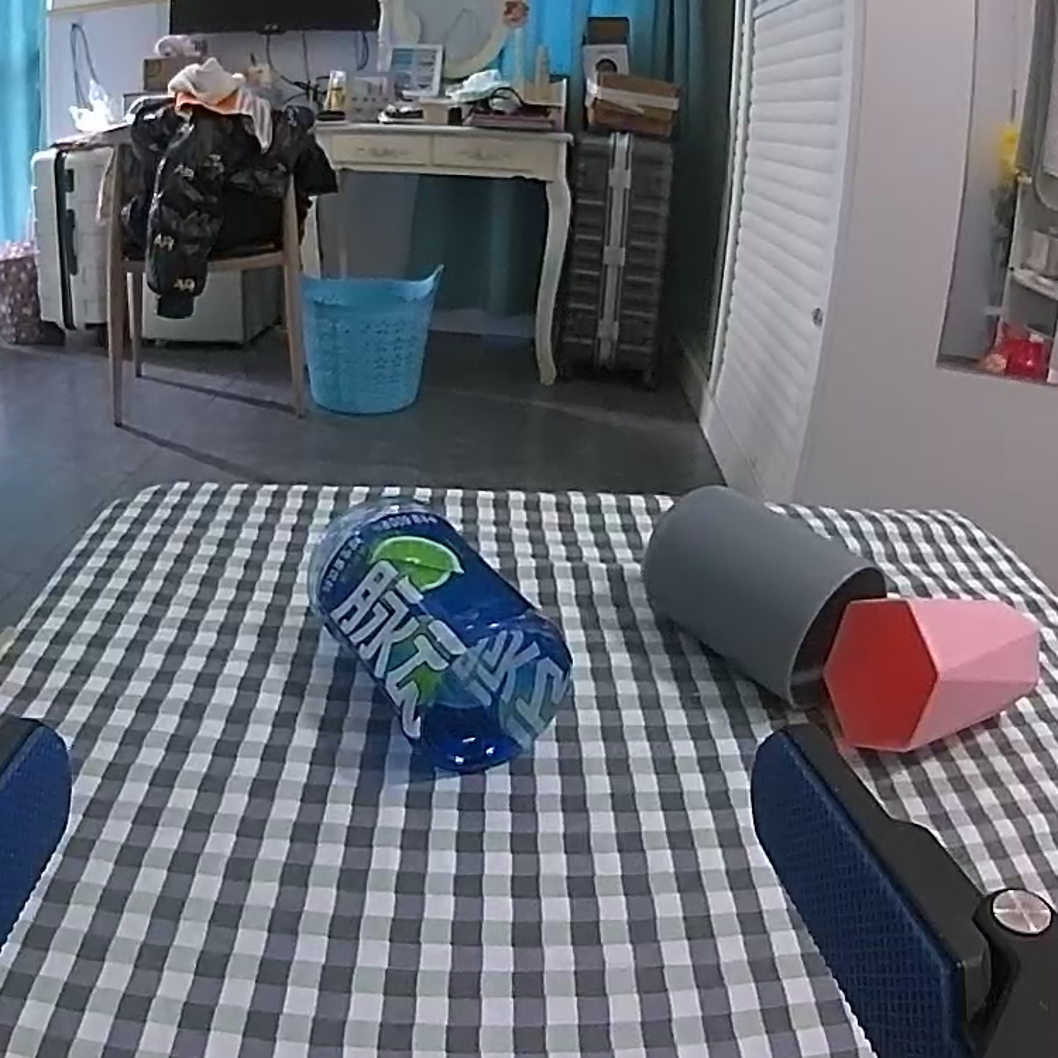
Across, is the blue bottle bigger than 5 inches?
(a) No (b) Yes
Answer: (a)
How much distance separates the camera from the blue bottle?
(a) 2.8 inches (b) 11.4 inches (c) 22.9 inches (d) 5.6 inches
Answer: (b)
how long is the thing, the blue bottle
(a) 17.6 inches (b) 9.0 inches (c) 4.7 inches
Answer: (c)
